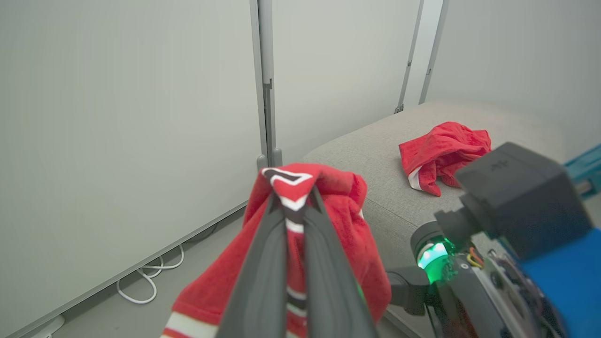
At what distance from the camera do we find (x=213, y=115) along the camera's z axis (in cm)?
65.2

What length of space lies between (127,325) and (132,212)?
29.0 cm

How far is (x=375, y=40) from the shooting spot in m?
1.077

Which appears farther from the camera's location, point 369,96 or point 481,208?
point 369,96

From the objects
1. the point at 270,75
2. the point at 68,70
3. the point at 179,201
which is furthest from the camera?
the point at 270,75

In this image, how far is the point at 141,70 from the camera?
490mm

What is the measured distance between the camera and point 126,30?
447 millimetres

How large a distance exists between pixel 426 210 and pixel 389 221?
0.068m

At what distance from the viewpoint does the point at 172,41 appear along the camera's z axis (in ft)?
1.689

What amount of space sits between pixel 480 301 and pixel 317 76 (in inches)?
35.00

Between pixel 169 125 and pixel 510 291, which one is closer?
pixel 510 291

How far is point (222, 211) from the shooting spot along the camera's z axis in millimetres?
798

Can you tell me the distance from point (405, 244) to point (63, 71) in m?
0.703

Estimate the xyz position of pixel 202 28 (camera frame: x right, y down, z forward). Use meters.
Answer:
(-0.241, -0.329, 0.551)

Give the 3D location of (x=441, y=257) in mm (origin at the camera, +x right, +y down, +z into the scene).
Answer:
(94, 65, 151)

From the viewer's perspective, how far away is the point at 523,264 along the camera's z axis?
80 mm

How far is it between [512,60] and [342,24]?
2.759 ft

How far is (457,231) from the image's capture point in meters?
0.093

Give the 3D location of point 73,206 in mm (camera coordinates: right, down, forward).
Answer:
(-499, 98, 478)

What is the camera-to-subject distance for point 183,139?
0.610 m

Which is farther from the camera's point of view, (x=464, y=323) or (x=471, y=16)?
(x=471, y=16)

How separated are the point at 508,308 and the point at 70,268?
0.784 meters

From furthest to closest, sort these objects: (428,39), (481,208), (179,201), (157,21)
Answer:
1. (428,39)
2. (179,201)
3. (157,21)
4. (481,208)
